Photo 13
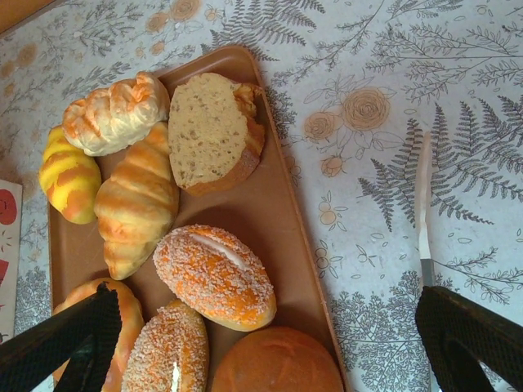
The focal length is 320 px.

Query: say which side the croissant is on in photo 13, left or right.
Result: left
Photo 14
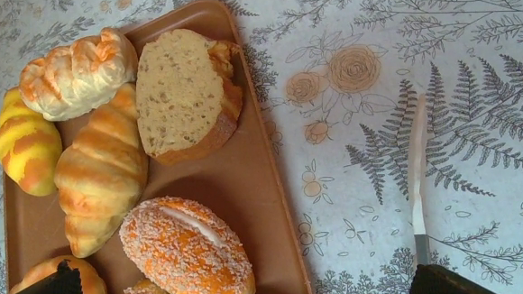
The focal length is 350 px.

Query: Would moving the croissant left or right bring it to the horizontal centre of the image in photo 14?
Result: right
